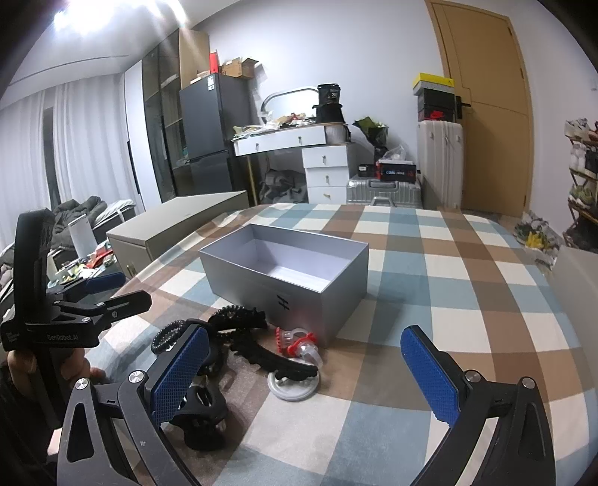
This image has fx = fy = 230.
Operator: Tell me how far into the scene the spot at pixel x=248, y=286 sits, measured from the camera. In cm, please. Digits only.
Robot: 22
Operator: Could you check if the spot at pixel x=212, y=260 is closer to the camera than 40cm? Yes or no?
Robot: Yes
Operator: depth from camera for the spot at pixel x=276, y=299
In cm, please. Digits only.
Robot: 21
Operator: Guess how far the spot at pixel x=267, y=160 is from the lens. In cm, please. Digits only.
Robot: 219
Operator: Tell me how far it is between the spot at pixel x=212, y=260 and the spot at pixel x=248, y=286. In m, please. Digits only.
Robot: 0.06
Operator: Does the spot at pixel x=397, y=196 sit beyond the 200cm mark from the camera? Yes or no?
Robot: No
